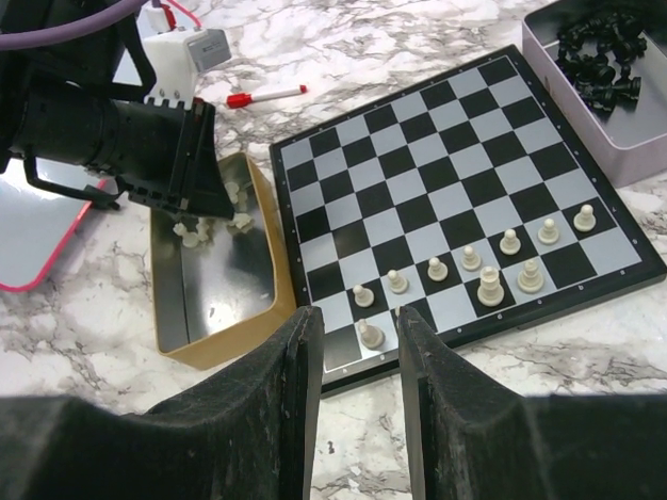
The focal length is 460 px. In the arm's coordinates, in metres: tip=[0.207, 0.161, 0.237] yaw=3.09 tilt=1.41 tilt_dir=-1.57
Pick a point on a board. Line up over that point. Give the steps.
Board: at (456, 162)
Going straight down, the gripper lands at: (460, 435)
Error right in the picture ≈ 0.021 m
Error up in the picture ≈ 0.232 m
Picture right, in the arm's axes = (cos(yaw), sin(yaw)) = (cos(3.09), sin(3.09)) = (-0.999, 0.052)
Picture up, in the arm's axes = (-sin(yaw), cos(yaw)) = (-0.052, -0.999)
Move = error right * picture right + error up * picture up = 0.021 * (-0.999, 0.052) + 0.232 * (-0.052, -0.999) = (-0.033, -0.231) m
Target = tip + move = (0.207, 0.161) + (-0.033, -0.231) = (0.174, -0.070) m
Length of the move = sqrt((-0.033)^2 + (-0.231)^2) = 0.233 m
Lined up already (within 0.02 m)? 0.233 >= 0.02, so no
